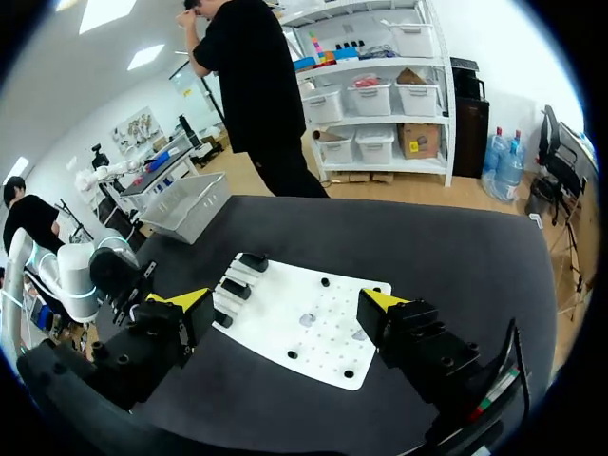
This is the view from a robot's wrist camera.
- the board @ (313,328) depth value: 0.25 meters
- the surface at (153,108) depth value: 3.26 meters
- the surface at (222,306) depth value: 0.32 meters
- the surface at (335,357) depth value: 0.21 meters
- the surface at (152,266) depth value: 0.26 meters
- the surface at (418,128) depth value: 1.17 meters
